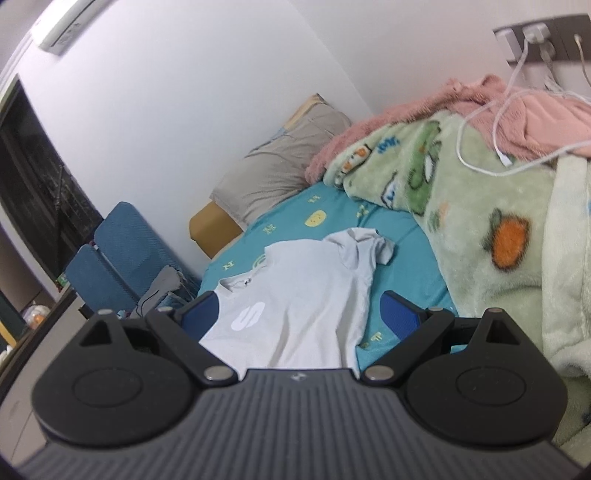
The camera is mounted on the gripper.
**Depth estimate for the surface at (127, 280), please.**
Roughly 137.8 centimetres.

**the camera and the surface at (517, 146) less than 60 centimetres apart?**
yes

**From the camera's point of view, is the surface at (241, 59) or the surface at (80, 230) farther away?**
The surface at (80, 230) is further away.

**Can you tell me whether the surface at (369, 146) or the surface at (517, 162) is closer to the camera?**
The surface at (517, 162) is closest.

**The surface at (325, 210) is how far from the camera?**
Maybe 83.8 centimetres.

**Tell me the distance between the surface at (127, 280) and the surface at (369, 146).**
I get 148.8 centimetres.

